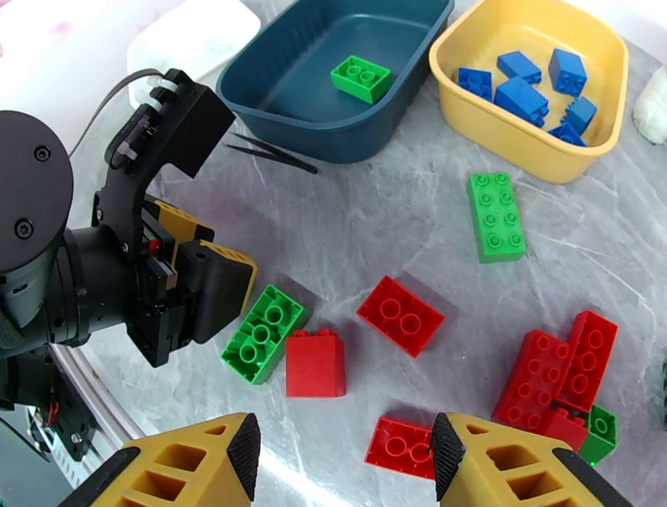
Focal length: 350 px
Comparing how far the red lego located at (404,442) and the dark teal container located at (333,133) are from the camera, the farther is the dark teal container.
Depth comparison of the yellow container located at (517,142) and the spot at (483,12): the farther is the spot at (483,12).
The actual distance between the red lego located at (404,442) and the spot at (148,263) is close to 17.5 cm.
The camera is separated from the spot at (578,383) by 17.8 cm.
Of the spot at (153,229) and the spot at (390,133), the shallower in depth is the spot at (153,229).
